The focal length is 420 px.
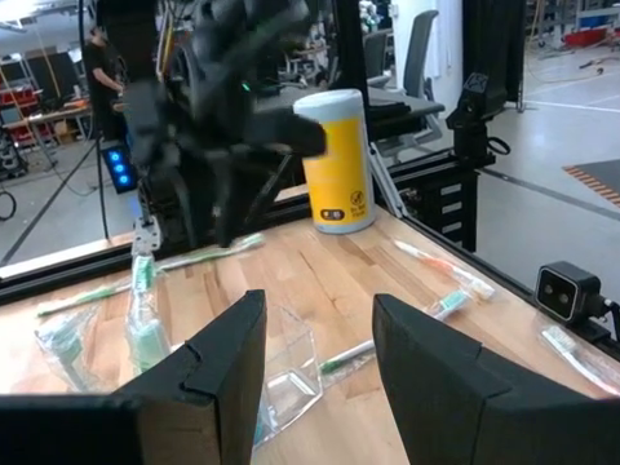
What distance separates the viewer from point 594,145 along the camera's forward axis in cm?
316.3

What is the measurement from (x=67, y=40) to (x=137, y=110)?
513.0 cm

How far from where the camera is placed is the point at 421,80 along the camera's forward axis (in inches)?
103.52

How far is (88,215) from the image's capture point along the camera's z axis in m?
3.719

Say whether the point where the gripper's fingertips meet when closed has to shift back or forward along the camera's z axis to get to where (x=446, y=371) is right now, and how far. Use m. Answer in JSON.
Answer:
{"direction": "back", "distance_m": 0.041}

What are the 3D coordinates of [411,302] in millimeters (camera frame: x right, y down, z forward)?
(118, 83, 500)

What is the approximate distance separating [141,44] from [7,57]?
4986 mm

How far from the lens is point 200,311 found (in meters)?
0.550

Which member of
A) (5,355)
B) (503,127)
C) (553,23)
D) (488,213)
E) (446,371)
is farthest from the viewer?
(553,23)

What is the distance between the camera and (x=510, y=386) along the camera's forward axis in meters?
0.063

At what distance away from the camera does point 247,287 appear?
591mm

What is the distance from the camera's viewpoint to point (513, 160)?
3.155 m

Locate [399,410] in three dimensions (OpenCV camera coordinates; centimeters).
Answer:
(1.9, 3.7, 8.8)

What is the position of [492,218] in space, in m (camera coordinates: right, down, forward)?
(1.022, -0.076, 2.420)

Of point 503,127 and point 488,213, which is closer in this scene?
point 488,213

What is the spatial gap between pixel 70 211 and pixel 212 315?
13.333 feet

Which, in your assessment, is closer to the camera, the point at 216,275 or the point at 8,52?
the point at 216,275

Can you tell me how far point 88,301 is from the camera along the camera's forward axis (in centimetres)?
62.0

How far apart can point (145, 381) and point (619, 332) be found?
1.539 feet

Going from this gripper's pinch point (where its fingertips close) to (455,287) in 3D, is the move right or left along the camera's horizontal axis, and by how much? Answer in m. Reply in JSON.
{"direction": "right", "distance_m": 0.171}

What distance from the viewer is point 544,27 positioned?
5.427m

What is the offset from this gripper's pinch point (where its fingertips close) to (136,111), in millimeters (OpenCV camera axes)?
(-136, -113, 203)

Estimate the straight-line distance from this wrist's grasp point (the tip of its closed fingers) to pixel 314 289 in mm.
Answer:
452

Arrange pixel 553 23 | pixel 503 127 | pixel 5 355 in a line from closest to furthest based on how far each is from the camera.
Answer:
pixel 5 355
pixel 503 127
pixel 553 23

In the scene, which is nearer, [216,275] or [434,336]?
[434,336]

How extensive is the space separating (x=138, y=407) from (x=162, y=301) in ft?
1.952

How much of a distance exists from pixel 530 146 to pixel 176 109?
11.838 ft
